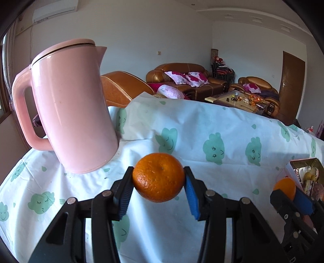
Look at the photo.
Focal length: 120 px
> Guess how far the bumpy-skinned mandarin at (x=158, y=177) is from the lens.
About 9.1 cm.
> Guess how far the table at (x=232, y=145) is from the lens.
About 21.3 cm.
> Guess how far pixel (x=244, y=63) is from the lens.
About 273.9 cm.
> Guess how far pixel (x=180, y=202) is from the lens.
About 14.7 cm.
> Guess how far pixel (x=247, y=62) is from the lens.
About 263.6 cm.
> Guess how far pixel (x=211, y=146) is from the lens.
About 22.3 cm.
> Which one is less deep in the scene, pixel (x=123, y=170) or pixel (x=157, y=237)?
Pixel (x=157, y=237).
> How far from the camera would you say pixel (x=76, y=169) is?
About 18.2 cm.
